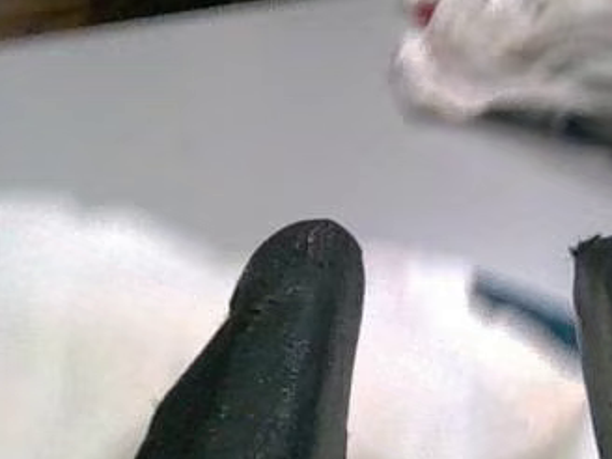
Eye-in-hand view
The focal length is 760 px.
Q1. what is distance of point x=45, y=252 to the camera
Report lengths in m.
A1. 0.200 metres

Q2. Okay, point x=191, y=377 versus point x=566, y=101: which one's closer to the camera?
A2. point x=191, y=377

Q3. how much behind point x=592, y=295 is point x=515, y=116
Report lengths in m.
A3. 0.459 metres

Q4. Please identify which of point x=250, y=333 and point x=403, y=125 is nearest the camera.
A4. point x=250, y=333

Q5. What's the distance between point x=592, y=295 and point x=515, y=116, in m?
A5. 0.484 metres

